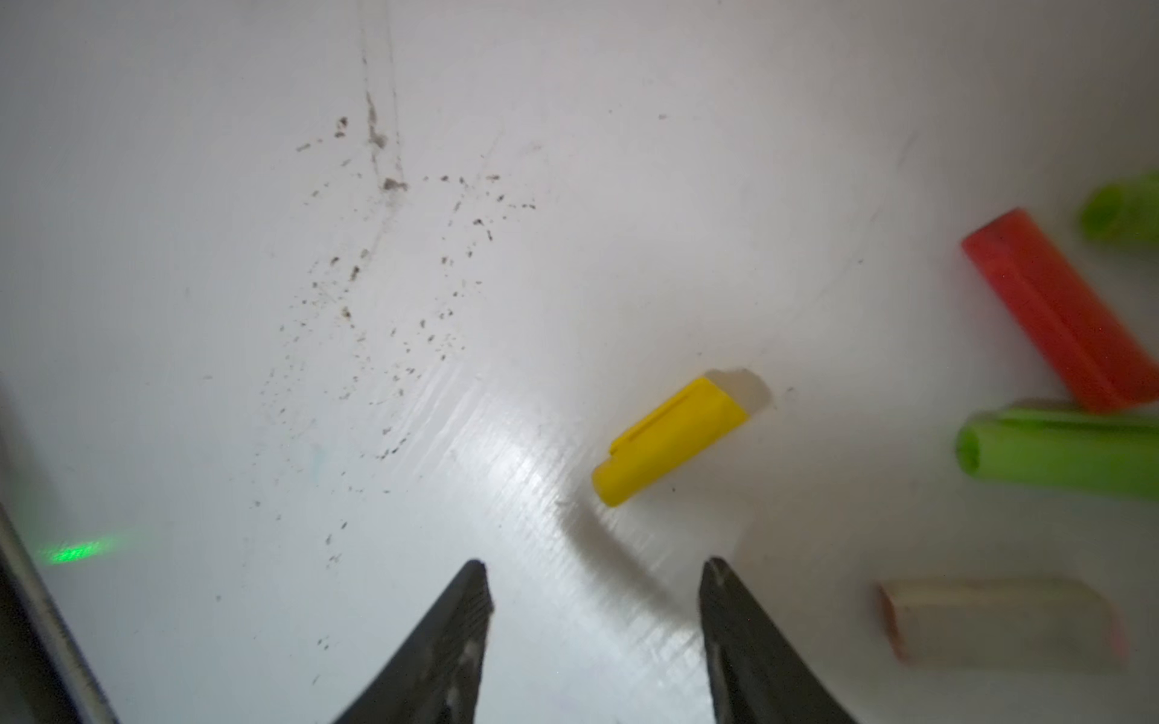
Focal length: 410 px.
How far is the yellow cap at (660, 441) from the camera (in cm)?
10.3
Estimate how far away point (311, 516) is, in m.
0.14
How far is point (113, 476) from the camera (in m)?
0.18
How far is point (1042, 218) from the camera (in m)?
0.09
